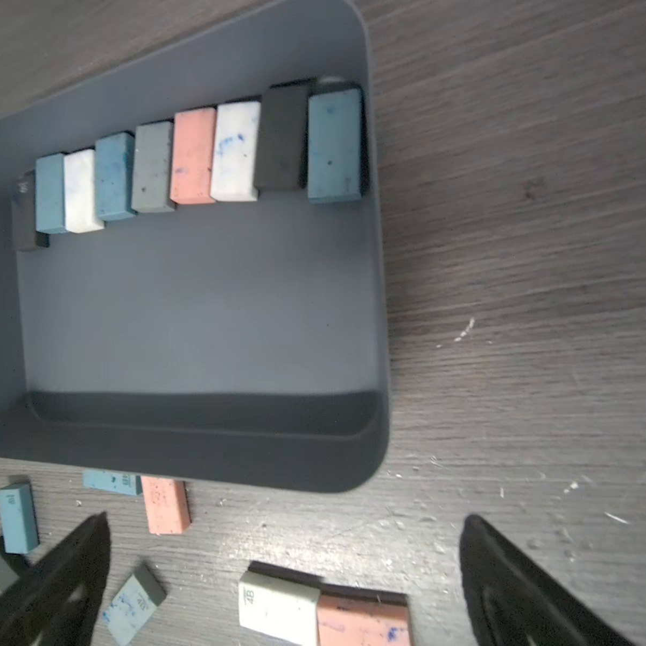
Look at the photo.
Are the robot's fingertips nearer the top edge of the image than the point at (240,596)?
Yes

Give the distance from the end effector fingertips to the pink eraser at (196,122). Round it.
19 cm

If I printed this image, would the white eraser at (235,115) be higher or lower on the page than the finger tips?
Higher

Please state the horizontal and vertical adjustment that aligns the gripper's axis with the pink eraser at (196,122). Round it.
Left: 6 cm and up: 9 cm

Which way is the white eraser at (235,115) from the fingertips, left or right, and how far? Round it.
Left: 3 cm

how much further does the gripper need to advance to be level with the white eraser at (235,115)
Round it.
15 cm

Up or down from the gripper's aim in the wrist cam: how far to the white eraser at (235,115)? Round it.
Up: 9 cm

